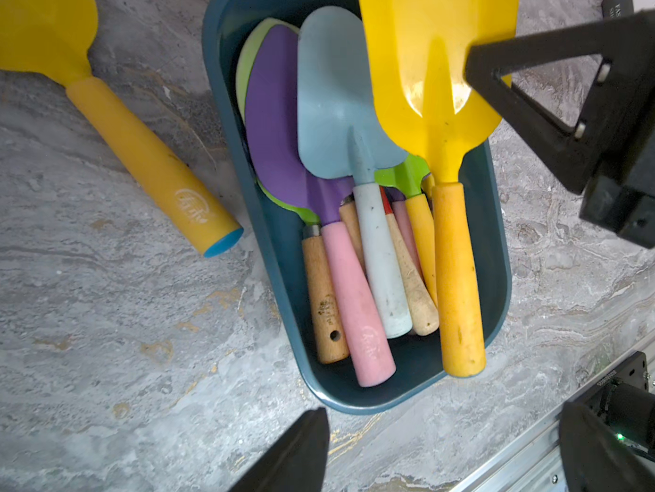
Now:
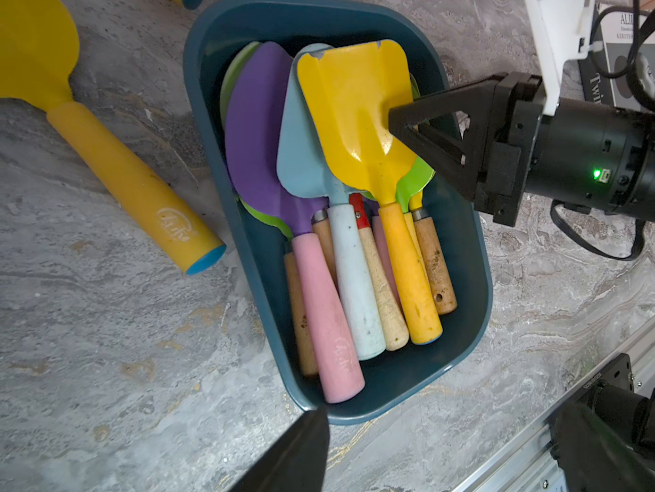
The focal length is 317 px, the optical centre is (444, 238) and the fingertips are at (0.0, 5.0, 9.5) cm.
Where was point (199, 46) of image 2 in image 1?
[218, 20]
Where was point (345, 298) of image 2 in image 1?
[371, 281]
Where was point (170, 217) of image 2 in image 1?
[188, 198]
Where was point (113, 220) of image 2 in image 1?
[132, 199]
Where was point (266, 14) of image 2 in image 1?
out of view
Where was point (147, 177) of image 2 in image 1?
[165, 156]
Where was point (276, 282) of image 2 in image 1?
[292, 267]
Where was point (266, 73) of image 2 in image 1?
[279, 55]
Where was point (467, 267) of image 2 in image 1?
[488, 257]
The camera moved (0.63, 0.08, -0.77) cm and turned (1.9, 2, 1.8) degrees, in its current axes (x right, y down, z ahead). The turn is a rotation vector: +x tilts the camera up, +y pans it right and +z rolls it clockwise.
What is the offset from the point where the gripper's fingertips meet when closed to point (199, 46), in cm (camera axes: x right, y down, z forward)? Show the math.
Same point in image 1: (218, 20)
Lens distortion: small
With the camera's turn undone = (218, 20) rotated by (-1.9, -2, -1.8) degrees = (199, 37)
Disparity in y = 37 − 46 = -9 px, too small to triangulate
Depth ≈ 15.6 cm
Right of the camera ≈ -12.1 cm
Down from the camera ≈ -8.9 cm
Offset = (right, down, depth) − fingertips = (-12.1, -8.9, 15.6) − (0.0, 5.0, 9.5) = (-12.1, -13.9, 6.1) cm
Would closing now pinch that exact spot? no
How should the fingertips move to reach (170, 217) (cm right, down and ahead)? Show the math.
Same point in image 1: (188, 198)
Lens distortion: small
With the camera's turn undone = (188, 198) rotated by (-1.9, -2, -1.8) degrees = (169, 216)
Disparity in x = 169 − 170 = -1 px, too small to triangulate
Depth ≈ 17.5 cm
Right of the camera = (x − centre x) × depth ÷ focal length = (170 − 444) × 17.5 ÷ 317 = -15.1 cm
Down from the camera = (y − centre y) × depth ÷ focal length = (217 − 238) × 17.5 ÷ 317 = -1.2 cm
Offset = (right, down, depth) − fingertips = (-15.1, -1.2, 17.5) − (0.0, 5.0, 9.5) = (-15.1, -6.2, 8.0) cm
Would closing now pinch that exact spot? no
